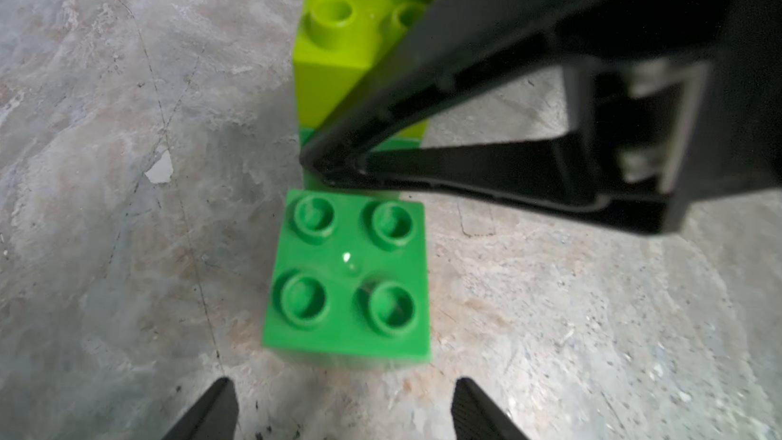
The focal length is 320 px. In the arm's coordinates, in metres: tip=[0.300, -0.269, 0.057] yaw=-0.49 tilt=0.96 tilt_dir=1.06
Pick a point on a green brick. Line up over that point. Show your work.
Green brick: pixel (347, 284)
Going straight down, the gripper lands at: (341, 387)
Gap right in the picture ~ 0.000 m
Gap up in the picture ~ 0.016 m
Picture right, in the arm's axes = (cos(yaw), sin(yaw)) = (cos(-0.49), sin(-0.49)) = (0.882, -0.471)
Picture up, in the arm's axes = (-sin(yaw), cos(yaw)) = (0.471, 0.882)
Move = gap right * picture right + gap up * picture up = 0.000 * (0.882, -0.471) + 0.016 * (0.471, 0.882) = (0.008, 0.014) m
Target = tip + move = (0.300, -0.269) + (0.008, 0.014) = (0.308, -0.255) m
Length of the move = sqrt(0.008**2 + 0.014**2) = 0.016 m
Lined up before moving (within 0.02 m)? 0.016 < 0.02, so yes
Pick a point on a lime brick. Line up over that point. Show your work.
Lime brick: pixel (333, 61)
Going straight down, the gripper lands at: (341, 387)
Gap right in the picture ~ -0.003 m
Gap up in the picture ~ 0.052 m
Picture right, in the arm's axes = (cos(yaw), sin(yaw)) = (cos(-0.49), sin(-0.49)) = (0.882, -0.471)
Picture up, in the arm's axes = (-sin(yaw), cos(yaw)) = (0.471, 0.882)
Move = gap right * picture right + gap up * picture up = -0.003 * (0.882, -0.471) + 0.052 * (0.471, 0.882) = (0.022, 0.047) m
Target = tip + move = (0.300, -0.269) + (0.022, 0.047) = (0.322, -0.222) m
Length of the move = sqrt(0.022**2 + 0.047**2) = 0.052 m
Lined up before moving (within 0.02 m)? 0.052 >= 0.02, so no
